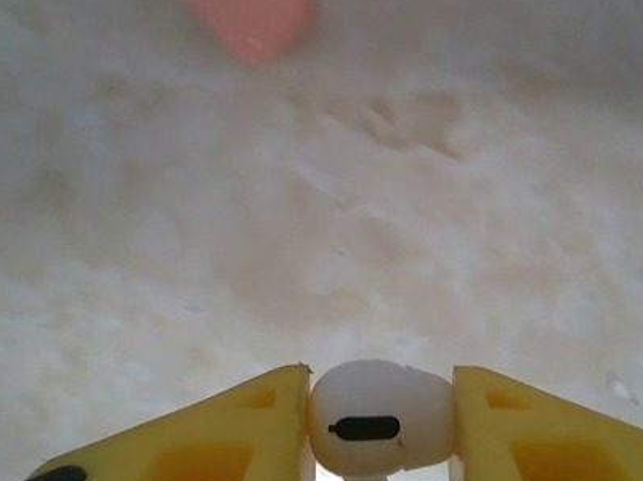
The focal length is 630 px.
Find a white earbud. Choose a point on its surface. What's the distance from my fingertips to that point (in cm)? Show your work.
Where the fingertips would meet: at (384, 400), depth ≈ 9.3 cm
White earbud: at (382, 416), depth ≈ 7.9 cm
Ahead = object depth - fingertip depth = 7.9 - 9.3 = -1.4 cm
Right of the fingertips ≈ 0.0 cm
Down from the fingertips ≈ -0.4 cm
Total distance = √(ahead² + right² + down²) = √((-1.4)² + 0.0² + (-0.4)²) = 1.5 cm
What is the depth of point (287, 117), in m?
0.27
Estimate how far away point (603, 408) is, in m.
0.23
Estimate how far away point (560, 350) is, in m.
0.24
